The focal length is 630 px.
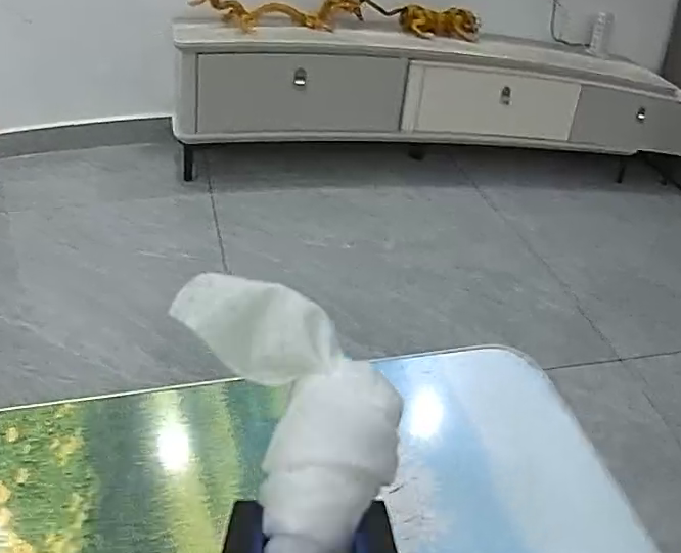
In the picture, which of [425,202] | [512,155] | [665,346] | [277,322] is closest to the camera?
[277,322]

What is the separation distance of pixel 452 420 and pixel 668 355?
1.133 meters

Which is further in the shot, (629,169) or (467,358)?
(629,169)

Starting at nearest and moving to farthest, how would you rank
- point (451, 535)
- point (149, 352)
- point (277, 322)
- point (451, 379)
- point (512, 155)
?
point (277, 322) < point (451, 535) < point (451, 379) < point (149, 352) < point (512, 155)

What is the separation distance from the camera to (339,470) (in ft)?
0.373

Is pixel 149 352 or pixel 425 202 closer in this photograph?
pixel 149 352

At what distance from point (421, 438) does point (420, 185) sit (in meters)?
1.510

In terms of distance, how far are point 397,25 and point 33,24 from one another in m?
1.104

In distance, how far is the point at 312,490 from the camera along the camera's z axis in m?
0.110

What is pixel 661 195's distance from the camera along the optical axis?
7.040 ft

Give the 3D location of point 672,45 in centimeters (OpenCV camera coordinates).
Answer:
(132.4, -96.1, 215.7)

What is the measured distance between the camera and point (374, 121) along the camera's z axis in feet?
5.903

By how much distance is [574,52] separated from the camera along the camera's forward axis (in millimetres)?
2061

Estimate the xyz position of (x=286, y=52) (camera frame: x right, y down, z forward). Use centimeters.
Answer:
(-13.7, -60.4, 161.2)

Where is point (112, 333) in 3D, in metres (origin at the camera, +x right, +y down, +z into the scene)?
(-0.448, 0.107, 1.181)

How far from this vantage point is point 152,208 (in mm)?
1607

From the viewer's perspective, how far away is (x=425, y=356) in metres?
0.497

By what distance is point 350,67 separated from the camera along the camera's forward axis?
1.688 metres

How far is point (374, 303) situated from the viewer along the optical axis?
4.445ft

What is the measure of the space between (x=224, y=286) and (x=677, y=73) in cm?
257.3

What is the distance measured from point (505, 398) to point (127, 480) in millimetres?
285

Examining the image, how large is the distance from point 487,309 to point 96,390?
2.771ft

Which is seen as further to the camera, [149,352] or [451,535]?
[149,352]
